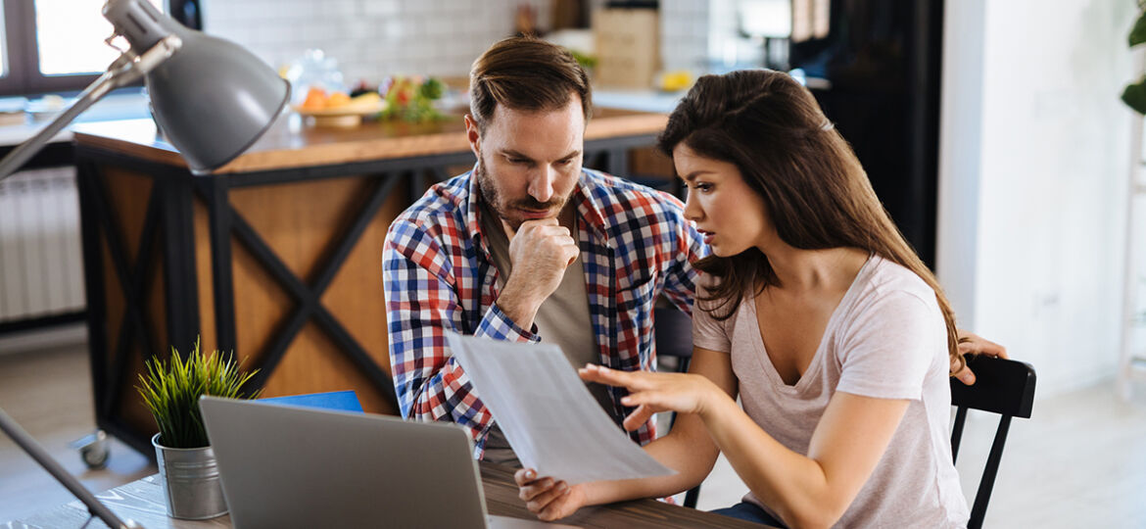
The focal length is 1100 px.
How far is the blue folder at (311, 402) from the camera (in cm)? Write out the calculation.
Edges: (257, 399), (363, 409)
True span ≈ 14.1 cm
Apparent span = √((363 - 257)² + (409 - 399)²) = 106 px
Depth = focal length · true span / apparent span = 1100 · 14.1 / 106 = 146.3 cm
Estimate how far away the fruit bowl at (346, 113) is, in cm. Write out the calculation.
Edges: (301, 117), (384, 105)
True span ≈ 28.7 cm
Apparent span = √((384 - 301)² + (117 - 105)²) = 84 px
Depth = focal length · true span / apparent span = 1100 · 28.7 / 84 = 375.8 cm
